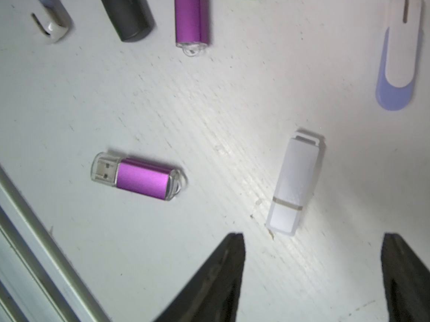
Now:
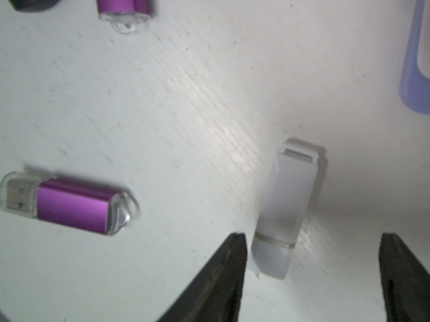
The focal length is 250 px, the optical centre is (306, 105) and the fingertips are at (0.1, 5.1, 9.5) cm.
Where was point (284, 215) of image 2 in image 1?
[294, 185]
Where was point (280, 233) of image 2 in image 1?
[292, 198]
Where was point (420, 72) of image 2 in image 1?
[387, 81]
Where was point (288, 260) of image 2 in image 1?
[297, 220]
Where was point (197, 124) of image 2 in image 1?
[234, 119]
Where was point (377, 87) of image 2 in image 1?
[359, 93]
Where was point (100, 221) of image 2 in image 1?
[161, 189]
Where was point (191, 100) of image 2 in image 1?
[231, 102]
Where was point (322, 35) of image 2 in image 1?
[323, 58]
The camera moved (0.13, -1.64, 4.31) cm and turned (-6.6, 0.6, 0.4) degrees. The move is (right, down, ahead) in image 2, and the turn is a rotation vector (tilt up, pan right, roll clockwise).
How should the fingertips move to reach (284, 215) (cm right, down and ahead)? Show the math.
In image 1: (294, 185)
Lens distortion: small
With the camera's turn undone = (294, 185) rotated by (6.6, -0.6, -0.4) degrees = (292, 154)
Shift in y = 154 - 215 = -61 px
Pixels from centre = 154 - 105 = 49 px
Depth = (focal length * move down - pixels from centre * move ahead) / shift = (250 * (-1.64) - 49 * 4.31) / (-61) = (-410 - 211.19) / (-61) = -621.19 / (-61) = 10.2 cm
Right of the camera ~ -0.9 cm
Down from the camera ~ 4.2 cm
From the fingertips = (right, down, depth) - fingertips = (-0.9, 4.2, 10.2) - (0.1, 5.1, 9.5) = (-1.0, -0.9, 0.7) cm
Would the fingertips close on that exact spot? maybe
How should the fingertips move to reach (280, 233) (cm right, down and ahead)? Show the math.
In image 1: (292, 198)
Lens distortion: small
With the camera's turn undone = (292, 198) rotated by (6.6, -0.6, -0.4) degrees = (290, 167)
Shift in y = 167 - 233 = -66 px
Pixels from centre = 167 - 105 = 62 px
Depth = (focal length * move down - pixels from centre * move ahead) / shift = (250 * (-1.64) - 62 * 4.31) / (-66) = (-410 - 267.22) / (-66) = -677.22 / (-66) = 10.3 cm
Right of the camera ~ -1.1 cm
Down from the camera ~ 4.9 cm
From the fingertips = (right, down, depth) - fingertips = (-1.1, 4.9, 10.3) - (0.1, 5.1, 9.5) = (-1.2, -0.2, 0.8) cm
Would the fingertips close on that exact spot? maybe
